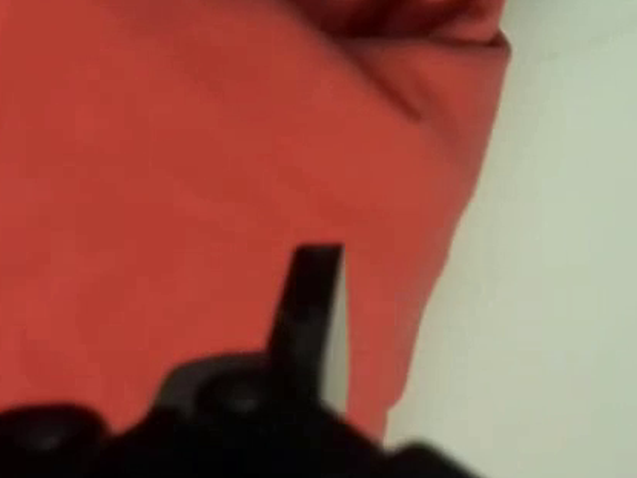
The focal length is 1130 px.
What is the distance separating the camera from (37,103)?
0.297 m

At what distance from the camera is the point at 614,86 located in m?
0.370

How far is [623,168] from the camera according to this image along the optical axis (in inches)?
15.06

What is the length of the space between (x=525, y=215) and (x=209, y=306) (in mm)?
123

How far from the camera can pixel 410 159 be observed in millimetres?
304

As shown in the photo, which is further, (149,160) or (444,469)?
(149,160)

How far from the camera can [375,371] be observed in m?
0.343

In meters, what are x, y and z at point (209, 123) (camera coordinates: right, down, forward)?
(-0.028, -0.031, 0.299)

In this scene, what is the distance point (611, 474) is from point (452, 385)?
2.97 inches

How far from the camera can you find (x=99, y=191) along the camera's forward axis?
0.310m

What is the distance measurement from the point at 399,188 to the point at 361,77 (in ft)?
0.109

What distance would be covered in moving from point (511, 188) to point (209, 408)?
0.282 meters

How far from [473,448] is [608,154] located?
126 millimetres

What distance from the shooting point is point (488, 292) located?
40.3 cm

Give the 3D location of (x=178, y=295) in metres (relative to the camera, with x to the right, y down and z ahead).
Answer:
(-0.039, 0.016, 0.327)

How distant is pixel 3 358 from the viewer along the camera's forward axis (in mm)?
340

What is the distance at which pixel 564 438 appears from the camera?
42.8 cm

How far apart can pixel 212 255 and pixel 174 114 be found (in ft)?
0.143

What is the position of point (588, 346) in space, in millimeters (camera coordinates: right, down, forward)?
(100, 40, 412)
